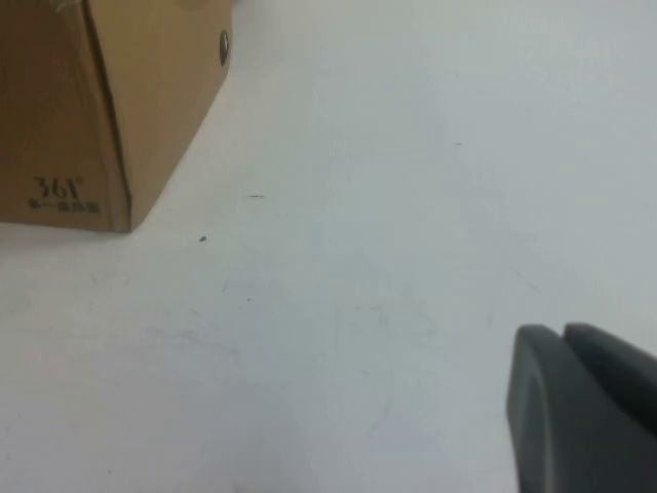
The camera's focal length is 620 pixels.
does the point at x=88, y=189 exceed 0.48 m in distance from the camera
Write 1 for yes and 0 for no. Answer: 0
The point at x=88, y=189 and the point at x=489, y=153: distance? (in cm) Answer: 21.3 cm
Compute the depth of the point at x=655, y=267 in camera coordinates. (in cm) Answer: 27.5 cm
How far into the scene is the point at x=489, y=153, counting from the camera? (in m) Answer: 0.347 m
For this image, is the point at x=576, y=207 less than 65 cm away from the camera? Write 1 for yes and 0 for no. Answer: 1
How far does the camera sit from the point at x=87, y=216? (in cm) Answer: 26.2 cm
